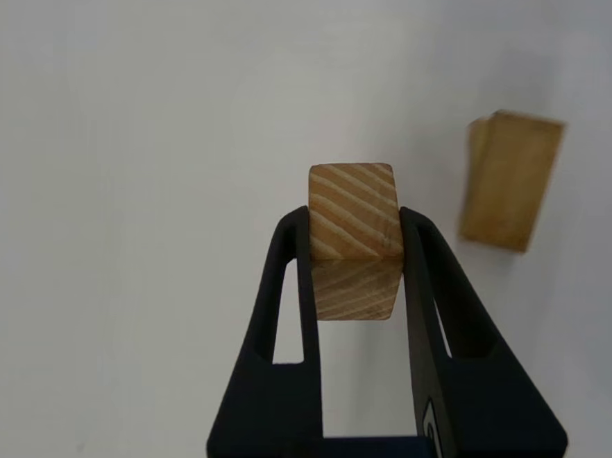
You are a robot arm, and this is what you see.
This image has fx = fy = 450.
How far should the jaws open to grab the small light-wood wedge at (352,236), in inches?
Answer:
0.9 in
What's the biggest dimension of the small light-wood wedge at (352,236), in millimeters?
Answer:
46 mm
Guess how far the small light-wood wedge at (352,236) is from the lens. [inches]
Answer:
4.6 in
